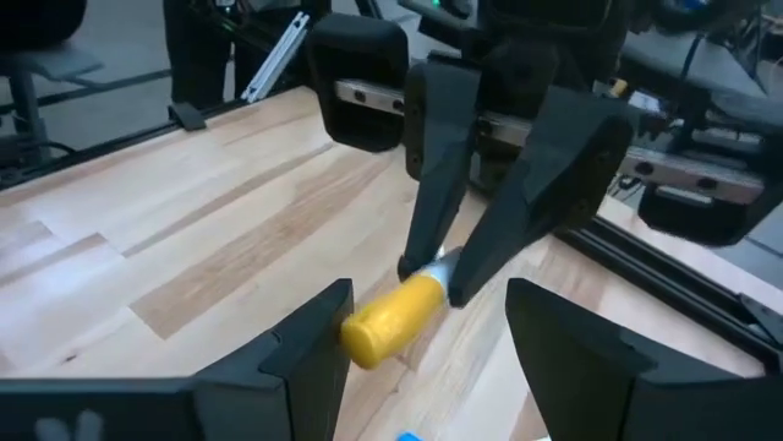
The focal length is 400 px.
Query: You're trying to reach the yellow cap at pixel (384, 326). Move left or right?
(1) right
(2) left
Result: (2)
